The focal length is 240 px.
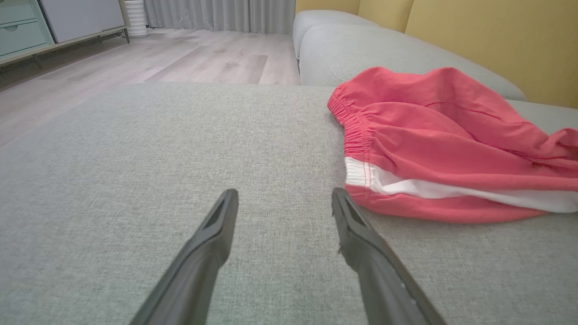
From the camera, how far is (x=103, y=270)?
13.1cm

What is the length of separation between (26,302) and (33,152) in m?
0.174

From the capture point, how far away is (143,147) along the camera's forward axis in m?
0.225

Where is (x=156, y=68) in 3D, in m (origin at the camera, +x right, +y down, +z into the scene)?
(-0.958, -0.677, 1.699)

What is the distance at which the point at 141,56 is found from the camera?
195.4 cm

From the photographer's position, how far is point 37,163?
0.204 m

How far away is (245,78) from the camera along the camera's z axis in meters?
1.611

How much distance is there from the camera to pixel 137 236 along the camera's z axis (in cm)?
14.8

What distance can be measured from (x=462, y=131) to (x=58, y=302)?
0.320 meters

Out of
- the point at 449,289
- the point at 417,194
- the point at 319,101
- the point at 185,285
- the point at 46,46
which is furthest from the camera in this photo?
the point at 46,46

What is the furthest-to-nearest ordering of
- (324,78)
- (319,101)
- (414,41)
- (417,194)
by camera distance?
1. (414,41)
2. (324,78)
3. (319,101)
4. (417,194)

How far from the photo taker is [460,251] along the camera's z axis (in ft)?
0.491

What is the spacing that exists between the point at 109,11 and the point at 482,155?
9.445 ft

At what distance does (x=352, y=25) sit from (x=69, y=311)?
149.6 centimetres

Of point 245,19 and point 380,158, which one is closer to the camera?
point 380,158

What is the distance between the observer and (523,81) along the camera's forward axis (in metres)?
0.681

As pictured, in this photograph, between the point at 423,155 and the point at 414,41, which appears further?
the point at 414,41

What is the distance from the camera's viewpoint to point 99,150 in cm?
22.0

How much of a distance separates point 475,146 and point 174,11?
12.926ft

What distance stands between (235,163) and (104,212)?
103 mm

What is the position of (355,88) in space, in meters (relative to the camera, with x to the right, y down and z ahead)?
(0.071, -0.080, 0.259)

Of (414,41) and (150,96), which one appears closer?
(150,96)

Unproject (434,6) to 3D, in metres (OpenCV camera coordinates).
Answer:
(0.705, -0.753, 1.163)
